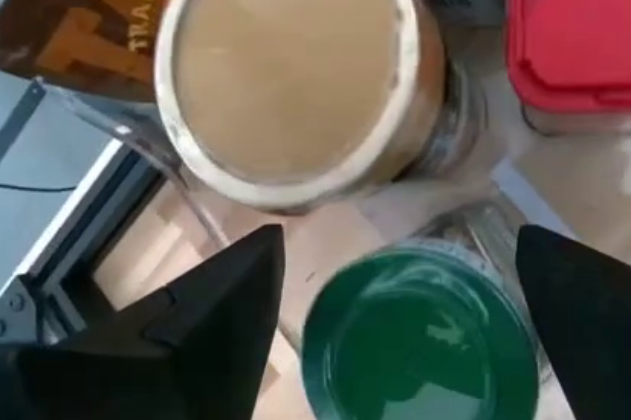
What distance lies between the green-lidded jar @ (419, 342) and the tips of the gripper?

1.0 inches

